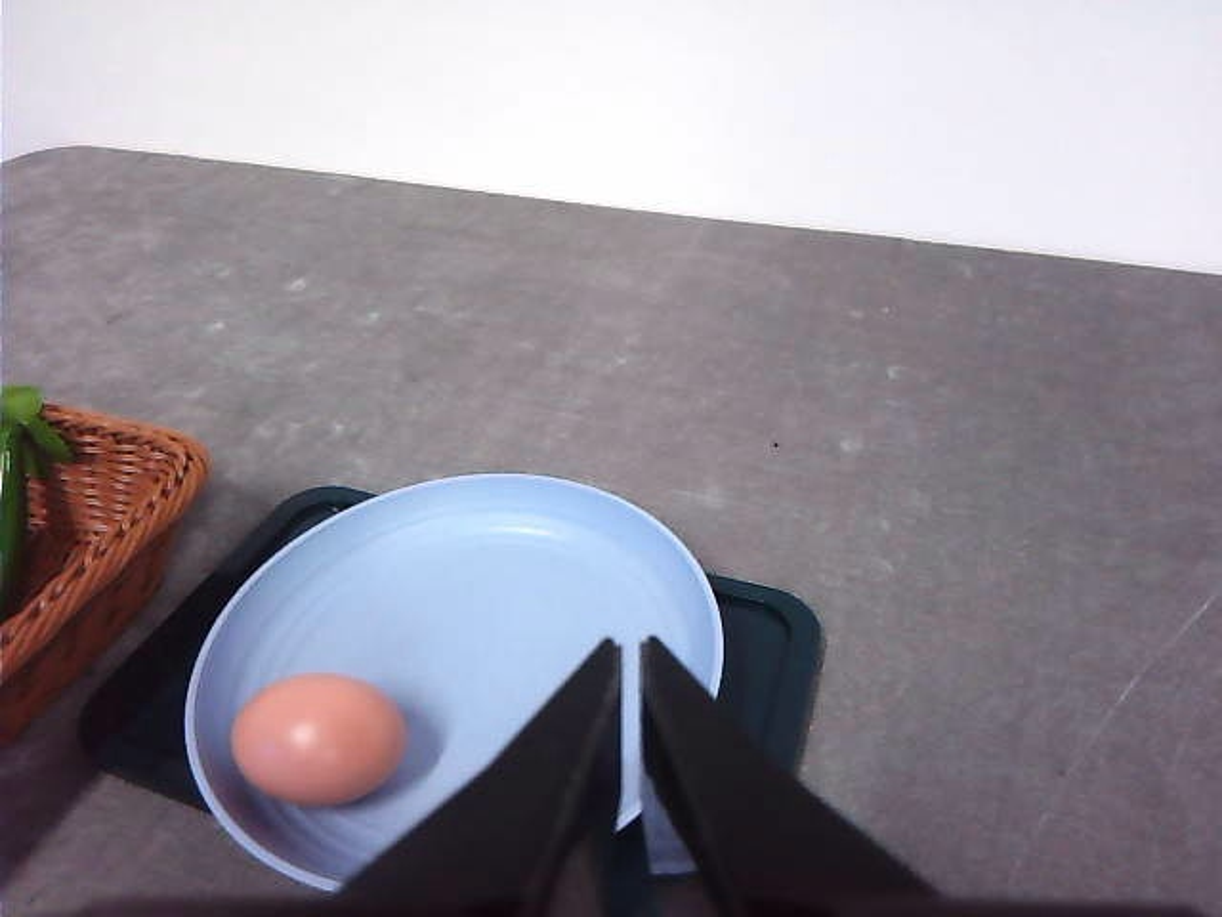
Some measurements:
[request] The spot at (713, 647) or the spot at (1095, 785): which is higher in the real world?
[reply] It's the spot at (713, 647).
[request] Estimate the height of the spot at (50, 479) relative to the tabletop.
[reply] Its height is 3.8cm.
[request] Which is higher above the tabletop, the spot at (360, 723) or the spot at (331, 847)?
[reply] It's the spot at (360, 723).
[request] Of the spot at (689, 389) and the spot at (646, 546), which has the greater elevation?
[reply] It's the spot at (646, 546).
